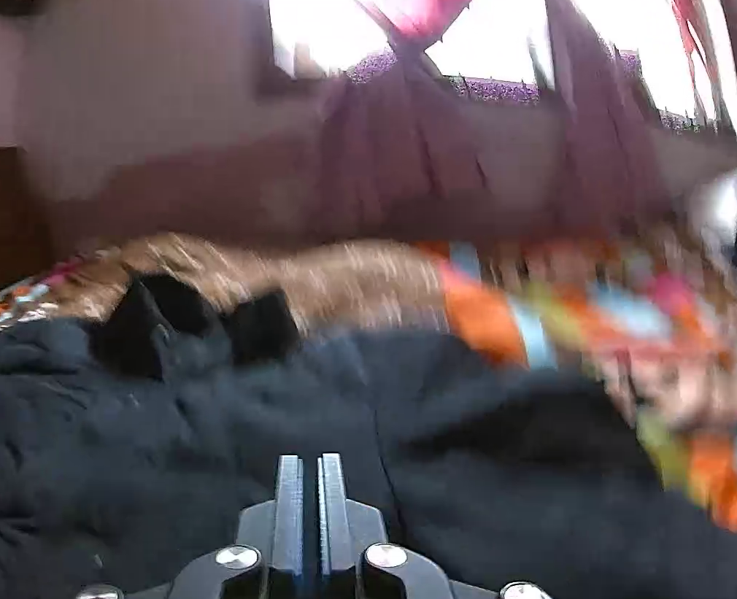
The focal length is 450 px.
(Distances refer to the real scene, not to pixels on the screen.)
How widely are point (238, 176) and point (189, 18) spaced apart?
587mm

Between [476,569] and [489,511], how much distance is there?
0.036 meters

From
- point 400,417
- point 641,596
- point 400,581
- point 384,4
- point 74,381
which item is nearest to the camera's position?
point 400,581

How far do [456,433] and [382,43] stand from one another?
4.058ft

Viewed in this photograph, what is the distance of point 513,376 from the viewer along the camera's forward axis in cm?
28.1

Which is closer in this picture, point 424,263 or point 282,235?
point 424,263

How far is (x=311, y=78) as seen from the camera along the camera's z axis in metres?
1.213

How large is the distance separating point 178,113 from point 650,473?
145.6 cm

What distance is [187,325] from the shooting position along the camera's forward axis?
48.3 cm

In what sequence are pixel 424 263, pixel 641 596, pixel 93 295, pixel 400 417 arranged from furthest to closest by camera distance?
1. pixel 93 295
2. pixel 424 263
3. pixel 400 417
4. pixel 641 596

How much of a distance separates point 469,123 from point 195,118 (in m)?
0.822

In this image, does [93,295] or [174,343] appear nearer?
[174,343]

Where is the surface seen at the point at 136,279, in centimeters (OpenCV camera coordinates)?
(-25.6, -2.8, 45.5)

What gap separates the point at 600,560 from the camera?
0.533ft

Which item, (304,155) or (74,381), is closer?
(74,381)

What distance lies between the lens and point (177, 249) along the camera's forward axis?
3.286 feet

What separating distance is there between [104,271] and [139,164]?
553mm

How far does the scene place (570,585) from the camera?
15.0cm

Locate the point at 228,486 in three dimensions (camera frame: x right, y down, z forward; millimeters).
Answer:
(-79, 107, 233)

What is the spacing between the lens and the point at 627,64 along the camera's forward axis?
3.680ft

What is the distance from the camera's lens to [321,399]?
0.306 meters

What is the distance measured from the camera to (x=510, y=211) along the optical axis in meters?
1.252

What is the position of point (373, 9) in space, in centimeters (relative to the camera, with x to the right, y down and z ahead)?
(5.0, -84.0, 110.2)
